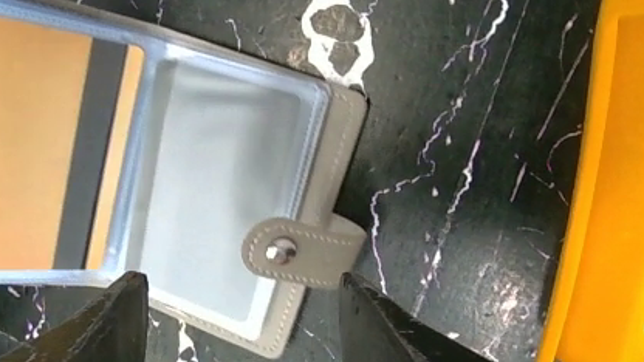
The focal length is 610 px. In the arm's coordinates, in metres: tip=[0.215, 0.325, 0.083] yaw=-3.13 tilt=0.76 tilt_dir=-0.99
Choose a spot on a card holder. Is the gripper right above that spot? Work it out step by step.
Card holder: at (93, 144)
Where the gripper would land: (317, 240)
Gap right in the picture ≈ -0.080 m
Gap up in the picture ≈ 0.027 m
Picture right, in the arm's axes = (cos(yaw), sin(yaw)) = (cos(-3.13), sin(-3.13)) = (-1.000, -0.012)
Picture up, in the arm's axes = (-sin(yaw), cos(yaw)) = (0.012, -1.000)
Move = gap right × picture right + gap up × picture up = -0.080 × (-1.000, -0.012) + 0.027 × (0.012, -1.000) = (0.080, -0.026) m
Goal = tip + move = (0.215, 0.325) + (0.080, -0.026) = (0.295, 0.299) m
Distance to move = √(0.080² + (-0.026)²) = 0.084 m
Lined up (within 0.02 m)? 0.084 ≥ 0.02, so no
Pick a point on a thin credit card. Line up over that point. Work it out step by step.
Thin credit card: at (51, 92)
Where the gripper would land: (317, 240)
Gap right in the picture ≈ -0.083 m
Gap up in the picture ≈ 0.046 m
Picture right, in the arm's axes = (cos(yaw), sin(yaw)) = (cos(-3.13), sin(-3.13)) = (-1.000, -0.012)
Picture up, in the arm's axes = (-sin(yaw), cos(yaw)) = (0.012, -1.000)
Move = gap right × picture right + gap up × picture up = -0.083 × (-1.000, -0.012) + 0.046 × (0.012, -1.000) = (0.084, -0.045) m
Goal = tip + move = (0.215, 0.325) + (0.084, -0.045) = (0.299, 0.280) m
Distance to move = √(0.084² + (-0.045)²) = 0.095 m
Lined up already (within 0.02 m)? 0.095 ≥ 0.02, so no
